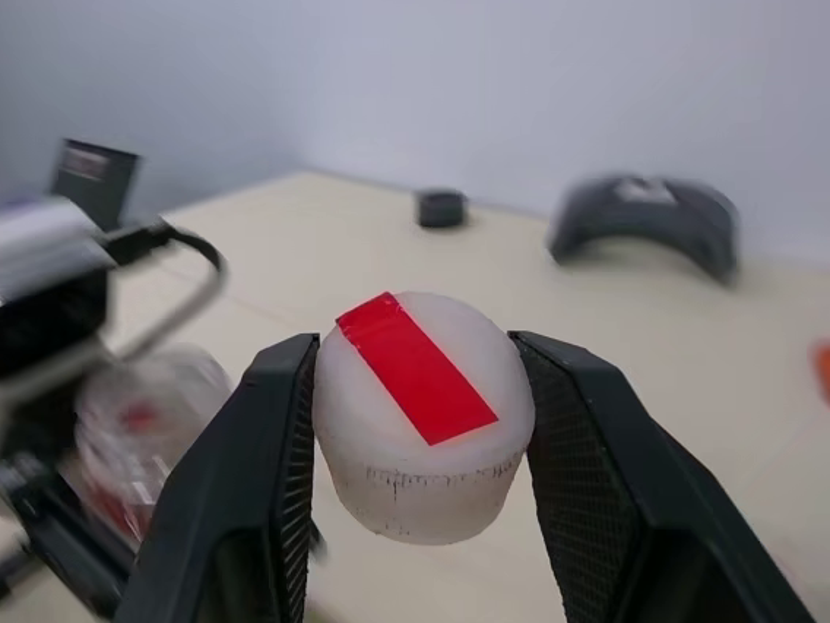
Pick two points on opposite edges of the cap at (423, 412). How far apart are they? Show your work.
Real size ≈ 3.9 cm
Edges: (423, 293), (423, 543)
Apparent size = 543 - 293 = 250 px
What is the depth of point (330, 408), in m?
0.09
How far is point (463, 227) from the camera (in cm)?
71.0
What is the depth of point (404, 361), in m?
0.09
